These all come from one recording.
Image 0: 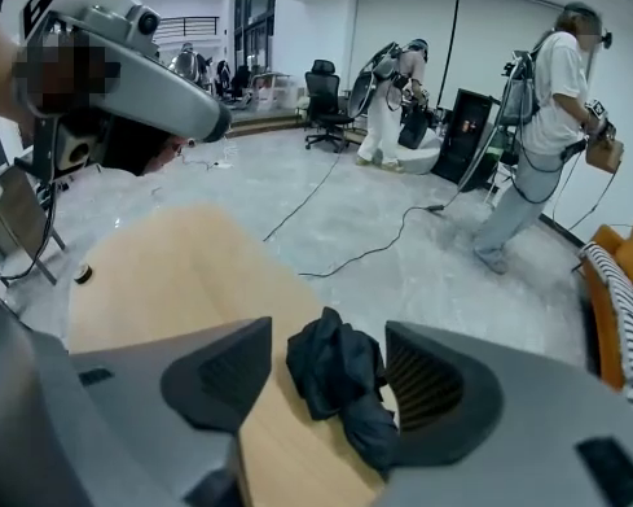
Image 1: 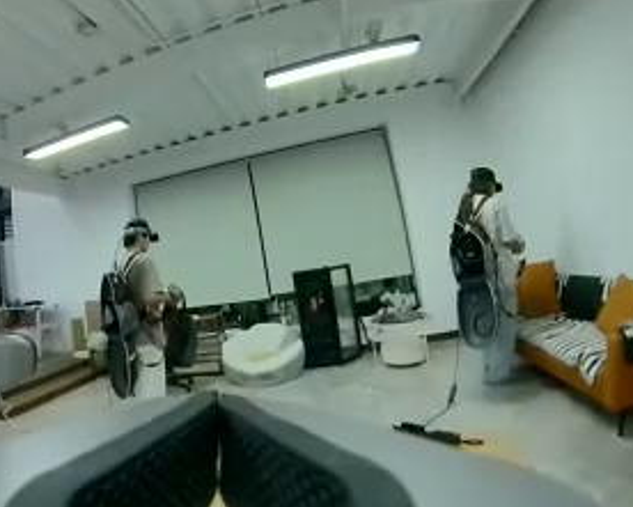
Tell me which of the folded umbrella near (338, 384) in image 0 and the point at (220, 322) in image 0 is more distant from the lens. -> The point at (220, 322) in image 0.
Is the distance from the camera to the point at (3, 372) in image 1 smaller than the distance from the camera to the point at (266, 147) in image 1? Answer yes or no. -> Yes.
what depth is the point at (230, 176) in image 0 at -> 1.69 m.
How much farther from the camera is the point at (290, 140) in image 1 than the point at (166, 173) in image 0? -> 2.29 m.
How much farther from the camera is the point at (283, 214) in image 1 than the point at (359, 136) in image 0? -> 1.74 m.
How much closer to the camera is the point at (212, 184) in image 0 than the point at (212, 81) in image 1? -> 1.23 m.
